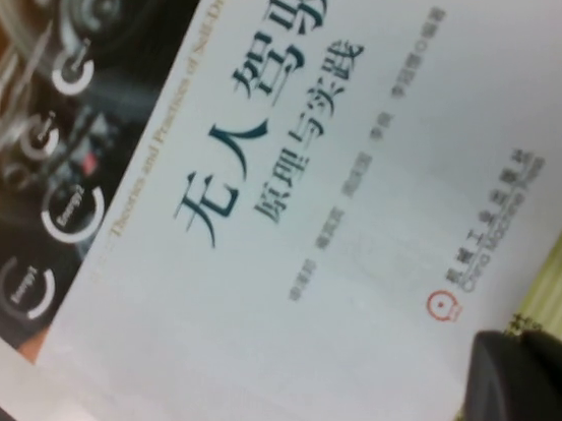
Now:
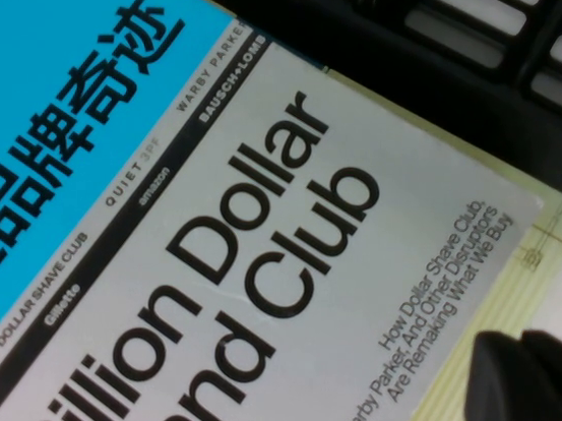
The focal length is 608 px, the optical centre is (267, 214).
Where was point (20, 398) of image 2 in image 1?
[100, 252]
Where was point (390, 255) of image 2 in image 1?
[485, 14]
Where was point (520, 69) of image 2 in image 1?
out of view
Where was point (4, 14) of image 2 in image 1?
out of view
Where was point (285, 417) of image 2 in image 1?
[368, 238]
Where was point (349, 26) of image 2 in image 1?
out of view
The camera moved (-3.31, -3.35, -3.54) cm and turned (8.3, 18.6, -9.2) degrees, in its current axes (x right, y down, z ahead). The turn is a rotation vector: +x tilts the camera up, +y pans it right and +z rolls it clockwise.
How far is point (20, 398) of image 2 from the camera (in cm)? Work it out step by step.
Same point in image 1: (100, 252)
Lens distortion: small
With the camera's turn undone = (100, 252) rotated by (-8.3, -18.6, 9.2) degrees = (-161, 306)
Parallax in x = -161 − 20 = -181 px
Pixels from centre = -161 − 267 = -428 px
Depth = (focal length × move right − pixels from centre × move ahead) / parallax = (608 × (-3.31) − (-428) × (-3.54)) / (-181) = (-2012.48 − 1515.12) / (-181) = -3527.6 / (-181) = 19.5 cm
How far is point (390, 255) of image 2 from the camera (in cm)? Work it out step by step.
Same point in image 1: (485, 14)
Lens distortion: small
With the camera's turn undone = (485, 14) rotated by (-8.3, -18.6, 9.2) degrees = (295, 136)
Parallax in y = 136 − 255 = -119 px
Pixels from centre = 136 − 214 = -78 px
Depth = (focal length × move down − pixels from centre × move ahead) / parallax = (608 × (-3.35) − (-78) × (-3.54)) / (-119) = (-2036.8 − 276.12) / (-119) = -2312.92 / (-119) = 19.4 cm
